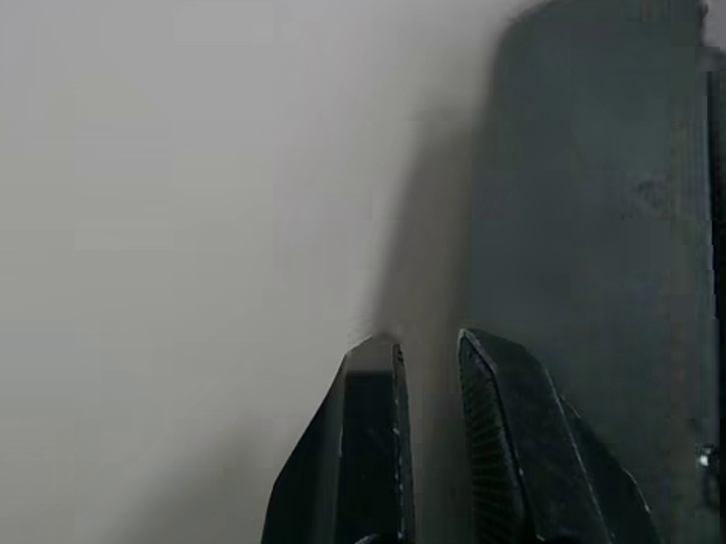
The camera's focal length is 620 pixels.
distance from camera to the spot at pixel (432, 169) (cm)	15.6
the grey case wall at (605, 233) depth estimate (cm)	10.6
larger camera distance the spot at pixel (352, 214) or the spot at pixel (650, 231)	spot at pixel (352, 214)
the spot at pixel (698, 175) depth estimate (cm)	10.1
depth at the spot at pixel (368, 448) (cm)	6.7
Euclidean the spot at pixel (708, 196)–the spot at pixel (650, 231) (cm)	1.1
